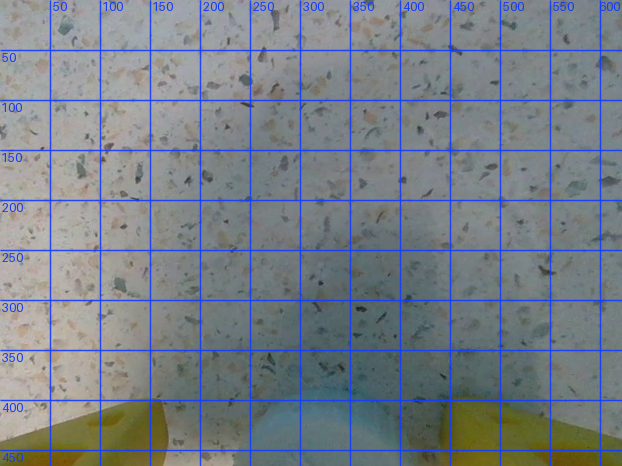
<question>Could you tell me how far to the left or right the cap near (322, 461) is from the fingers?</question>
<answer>0.4 cm to the right.</answer>
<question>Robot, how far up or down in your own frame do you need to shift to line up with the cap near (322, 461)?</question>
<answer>0.9 cm down.</answer>
